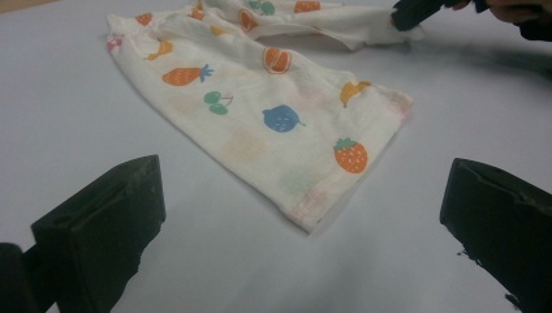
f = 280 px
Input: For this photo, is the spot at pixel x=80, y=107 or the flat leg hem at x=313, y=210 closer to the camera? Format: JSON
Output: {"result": "flat leg hem at x=313, y=210"}
